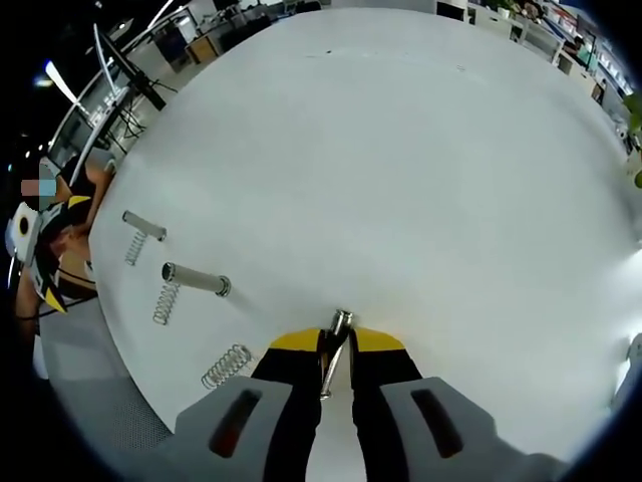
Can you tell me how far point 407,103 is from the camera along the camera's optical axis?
17.6 cm

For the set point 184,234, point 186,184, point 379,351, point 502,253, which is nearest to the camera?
point 379,351

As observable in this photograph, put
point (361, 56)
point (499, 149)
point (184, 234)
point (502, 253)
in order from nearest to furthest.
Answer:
point (502, 253), point (499, 149), point (184, 234), point (361, 56)

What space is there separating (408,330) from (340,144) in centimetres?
15.2

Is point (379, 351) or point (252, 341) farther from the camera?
point (252, 341)

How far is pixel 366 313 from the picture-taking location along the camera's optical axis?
12.1cm

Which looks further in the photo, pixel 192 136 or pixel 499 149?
pixel 192 136

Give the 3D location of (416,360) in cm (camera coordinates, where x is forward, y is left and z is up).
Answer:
(10.4, -5.2, -7.4)

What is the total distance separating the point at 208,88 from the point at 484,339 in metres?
0.576

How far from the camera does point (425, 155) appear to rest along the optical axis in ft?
0.492

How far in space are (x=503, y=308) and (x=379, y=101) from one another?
21.4cm

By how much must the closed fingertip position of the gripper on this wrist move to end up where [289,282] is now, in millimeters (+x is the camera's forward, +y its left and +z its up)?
(11, 31, 32)

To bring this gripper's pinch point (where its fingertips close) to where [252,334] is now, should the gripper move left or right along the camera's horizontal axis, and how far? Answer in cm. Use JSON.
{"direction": "left", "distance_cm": 5.8}

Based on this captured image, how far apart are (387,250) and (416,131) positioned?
0.114 m

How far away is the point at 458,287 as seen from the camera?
11.3 cm

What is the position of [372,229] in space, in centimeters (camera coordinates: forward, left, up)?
(13.8, -2.8, 0.5)

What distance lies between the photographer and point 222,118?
0.237 meters

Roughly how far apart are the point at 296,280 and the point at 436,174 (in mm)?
129

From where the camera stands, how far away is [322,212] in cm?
15.0

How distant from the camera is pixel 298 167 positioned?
0.557ft

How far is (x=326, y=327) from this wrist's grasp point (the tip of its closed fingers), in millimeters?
10

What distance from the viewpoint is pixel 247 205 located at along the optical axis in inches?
6.58

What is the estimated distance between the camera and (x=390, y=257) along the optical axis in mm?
129

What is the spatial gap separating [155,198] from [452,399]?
33.9cm

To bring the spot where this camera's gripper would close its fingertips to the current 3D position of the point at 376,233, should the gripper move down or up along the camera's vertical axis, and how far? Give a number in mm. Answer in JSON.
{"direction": "up", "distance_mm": 64}

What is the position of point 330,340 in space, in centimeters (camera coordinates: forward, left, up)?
(11.7, 0.0, -6.2)

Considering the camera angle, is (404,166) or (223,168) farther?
(223,168)
